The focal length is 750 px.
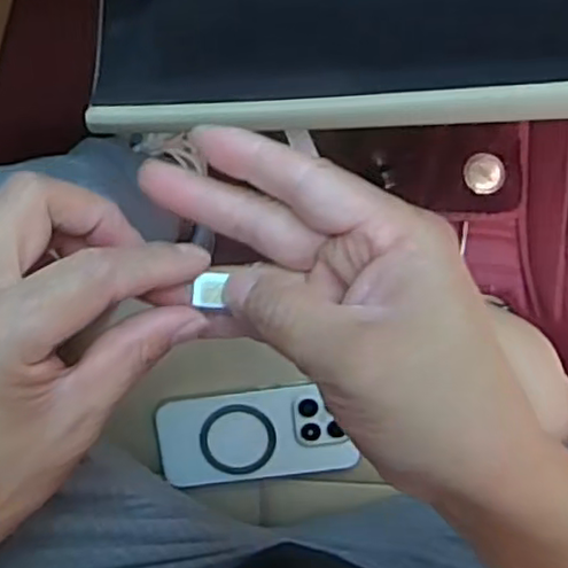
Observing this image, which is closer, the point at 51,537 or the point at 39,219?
the point at 39,219

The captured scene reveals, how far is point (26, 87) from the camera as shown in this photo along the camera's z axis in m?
0.59

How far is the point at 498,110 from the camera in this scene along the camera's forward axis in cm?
42.5

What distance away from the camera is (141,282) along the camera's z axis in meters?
0.25

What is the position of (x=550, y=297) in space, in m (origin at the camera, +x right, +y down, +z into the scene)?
(0.262, 0.013, 0.773)

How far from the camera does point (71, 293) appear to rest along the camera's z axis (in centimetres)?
23.1

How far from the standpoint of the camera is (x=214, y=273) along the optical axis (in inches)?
10.70

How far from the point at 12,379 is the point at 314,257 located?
4.42 inches

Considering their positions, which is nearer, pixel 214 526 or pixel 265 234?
pixel 265 234

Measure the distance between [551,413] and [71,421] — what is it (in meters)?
0.45

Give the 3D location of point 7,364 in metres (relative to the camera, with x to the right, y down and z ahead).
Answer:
(-0.083, 0.024, 0.219)

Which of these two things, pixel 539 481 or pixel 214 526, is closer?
pixel 539 481

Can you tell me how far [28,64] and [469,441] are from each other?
0.49 meters

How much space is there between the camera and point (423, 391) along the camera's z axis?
232 millimetres

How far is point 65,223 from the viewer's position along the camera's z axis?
0.838ft

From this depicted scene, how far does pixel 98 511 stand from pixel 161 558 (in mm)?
50

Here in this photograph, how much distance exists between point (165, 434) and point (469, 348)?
1.233ft

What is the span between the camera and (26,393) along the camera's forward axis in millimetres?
226

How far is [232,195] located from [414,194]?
535 mm

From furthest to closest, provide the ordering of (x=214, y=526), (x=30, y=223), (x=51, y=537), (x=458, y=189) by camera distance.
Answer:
(x=458, y=189), (x=214, y=526), (x=51, y=537), (x=30, y=223)

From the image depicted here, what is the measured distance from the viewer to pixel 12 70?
0.57 metres

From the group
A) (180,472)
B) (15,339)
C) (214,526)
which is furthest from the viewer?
(180,472)

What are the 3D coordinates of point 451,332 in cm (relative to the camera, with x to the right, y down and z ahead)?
(5.1, 1.5, 23.6)
